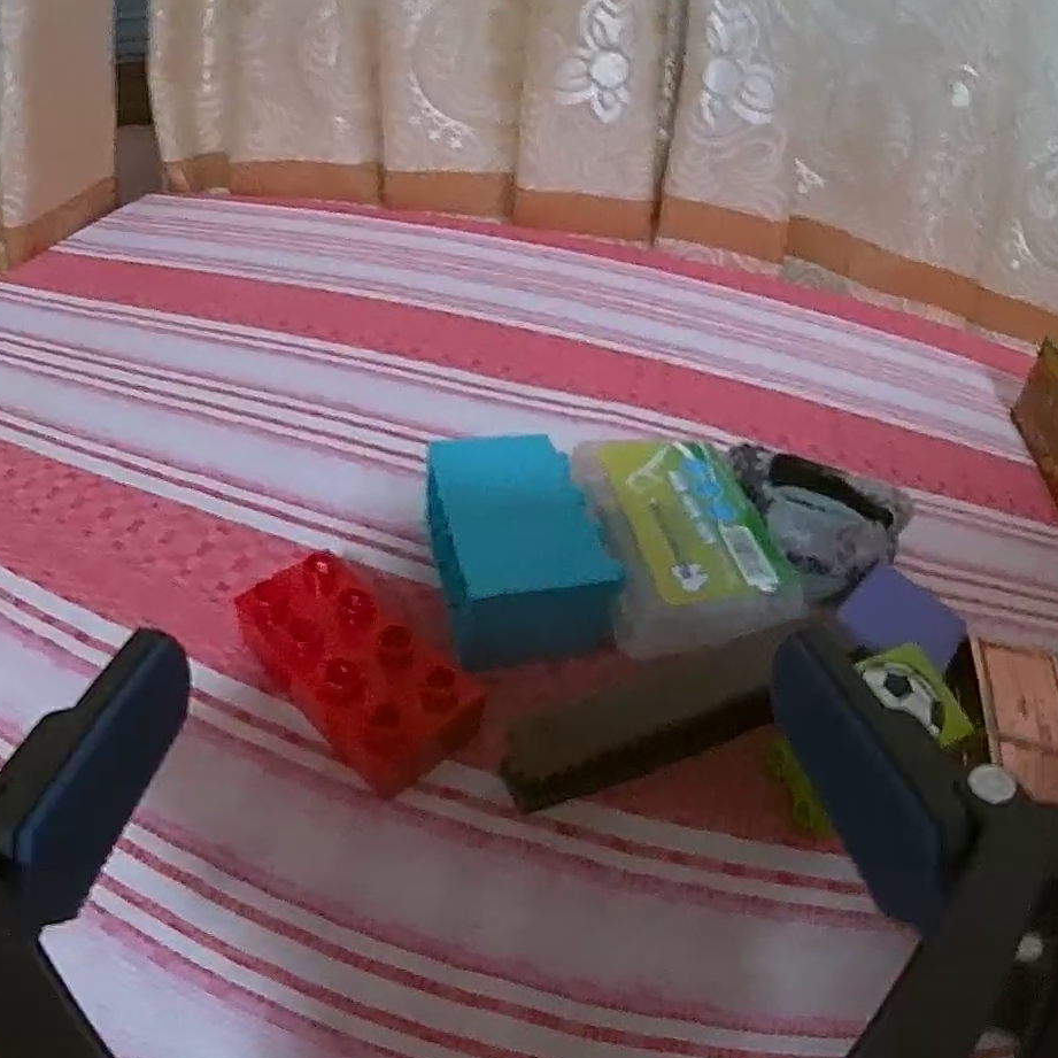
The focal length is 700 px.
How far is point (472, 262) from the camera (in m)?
0.41
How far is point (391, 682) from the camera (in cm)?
15.4
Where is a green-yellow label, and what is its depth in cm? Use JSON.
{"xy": [705, 543], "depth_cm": 19.1}
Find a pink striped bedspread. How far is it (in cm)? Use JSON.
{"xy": [208, 393], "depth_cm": 27.9}
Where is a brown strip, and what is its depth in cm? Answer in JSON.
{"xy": [610, 217], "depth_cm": 45.2}
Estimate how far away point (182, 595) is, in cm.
19.2
